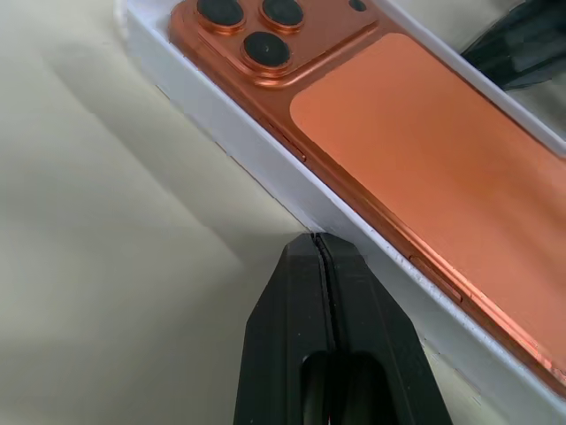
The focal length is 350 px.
[request] Depth of the surface at (180, 169) from the viewer? A rough figure will do.
[reply] 100mm
[request] Does the surface at (271, 99) sit beyond the 170mm mark from the camera?
[reply] no
[request] Give the 3D distance separating the surface at (317, 81) and the surface at (353, 151). A rough figure will do.
[reply] 25mm
[request] How far is the surface at (354, 115) from the surface at (271, 99)? A rough figure will do.
[reply] 24mm
[request] Estimate the camera's range to the surface at (360, 177). A rough figure will do.
[reply] 89mm
[request] Under 200mm from the camera, the surface at (86, 133)?
[reply] yes
[request] What's the depth to the surface at (354, 115)? A rough figure will do.
[reply] 99mm
